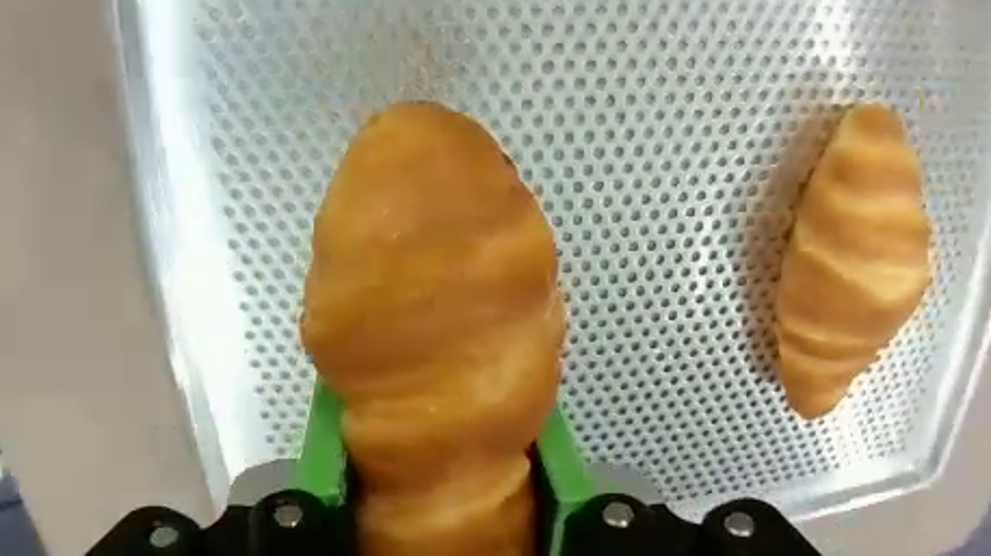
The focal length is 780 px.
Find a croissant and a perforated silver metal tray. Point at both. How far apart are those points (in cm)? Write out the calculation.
Croissant: at (431, 323), depth ≈ 11.1 cm
Perforated silver metal tray: at (663, 63), depth ≈ 28.9 cm
Gap across the image ≈ 11.1 cm
Depth gap = 28.9 - 11.1 = 17.8 cm
Total distance = √(gap across the image² + depth gap²) = √(11.1² + 17.8²) = 21.0 cm
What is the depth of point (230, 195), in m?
0.297
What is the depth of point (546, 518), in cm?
11.4
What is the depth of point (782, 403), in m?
0.360
